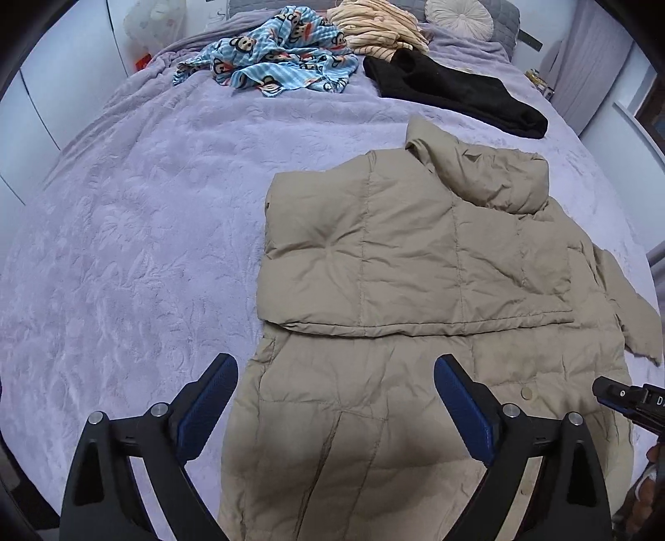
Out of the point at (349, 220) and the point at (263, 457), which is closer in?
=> The point at (263, 457)
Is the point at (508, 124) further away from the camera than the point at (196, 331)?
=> Yes
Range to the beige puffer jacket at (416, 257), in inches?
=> 9.1 inches
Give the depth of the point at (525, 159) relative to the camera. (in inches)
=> 11.2 inches
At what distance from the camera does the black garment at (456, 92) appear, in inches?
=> 16.1 inches
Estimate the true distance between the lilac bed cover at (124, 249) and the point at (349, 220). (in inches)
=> 11.1 inches
